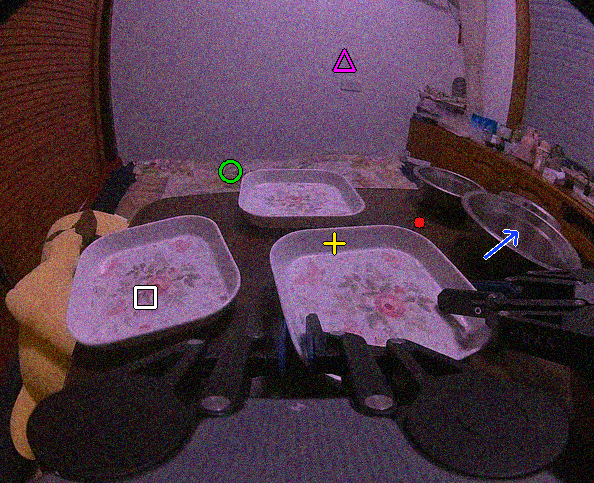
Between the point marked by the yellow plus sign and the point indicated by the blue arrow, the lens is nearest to the point marked by the yellow plus sign.
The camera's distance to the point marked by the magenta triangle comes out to 1.691 m.
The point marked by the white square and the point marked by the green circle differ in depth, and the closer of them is the point marked by the white square.
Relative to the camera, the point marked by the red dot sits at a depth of 0.345 m.
